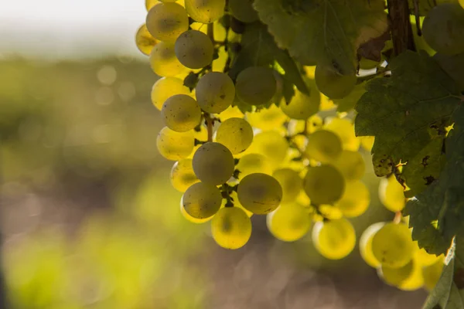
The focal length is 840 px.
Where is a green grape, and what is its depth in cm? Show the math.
Position in the image: (393, 245)
Edge pixels: (390, 222), (395, 267)
Span in the image = sqrt((395 - 390)**2 + (267 - 222)**2) = 45 px
Actual span ~ 1.6 cm
Depth = focal length * actual span / span in the image = 840 * 1.6 / 45 = 29.9 cm
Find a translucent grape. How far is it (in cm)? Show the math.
Position in the image: (260, 193)
Edge pixels: (238, 187), (281, 199)
Span in the image = sqrt((281 - 238)**2 + (199 - 187)**2) = 45 px
Actual span ~ 1.3 cm
Depth = focal length * actual span / span in the image = 840 * 1.3 / 45 = 24.3 cm
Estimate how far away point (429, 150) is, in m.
0.237
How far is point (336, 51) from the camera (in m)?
0.227
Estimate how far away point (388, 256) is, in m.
0.294
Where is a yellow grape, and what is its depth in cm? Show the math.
Position in the image: (288, 222)
Edge pixels: (267, 225), (310, 219)
Span in the image = sqrt((310 - 267)**2 + (225 - 219)**2) = 43 px
Actual span ~ 1.6 cm
Depth = focal length * actual span / span in the image = 840 * 1.6 / 43 = 31.3 cm
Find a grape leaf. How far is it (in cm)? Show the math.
Position in the image: (409, 119)
Edge pixels: (407, 196), (414, 52)
Span in the image = sqrt((414 - 407)**2 + (196 - 52)**2) = 144 px
Actual span ~ 4.1 cm
Depth = focal length * actual span / span in the image = 840 * 4.1 / 144 = 23.9 cm
